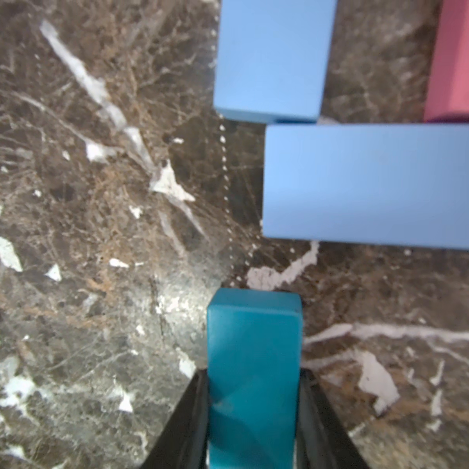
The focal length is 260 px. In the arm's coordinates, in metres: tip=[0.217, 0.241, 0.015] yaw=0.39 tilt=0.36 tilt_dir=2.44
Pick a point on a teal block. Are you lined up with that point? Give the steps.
Teal block: at (255, 321)
Where the gripper would land: (252, 385)
Gap right in the image ≈ 0.002 m
Gap up in the image ≈ 0.027 m
Image right, in the arm's axes = (cos(yaw), sin(yaw)) = (cos(0.39), sin(0.39)) = (0.925, 0.380)
Image up, in the arm's axes = (-sin(yaw), cos(yaw)) = (-0.380, 0.925)
Move = gap right * image right + gap up * image up = 0.002 * (0.925, 0.380) + 0.027 * (-0.380, 0.925) = (-0.008, 0.026) m
Goal = tip + move = (0.217, 0.241) + (-0.008, 0.026) = (0.209, 0.267) m
Distance to move = sqrt((-0.008)^2 + 0.026^2) = 0.027 m
Lined up (within 0.02 m)? 0.027 >= 0.02, so no
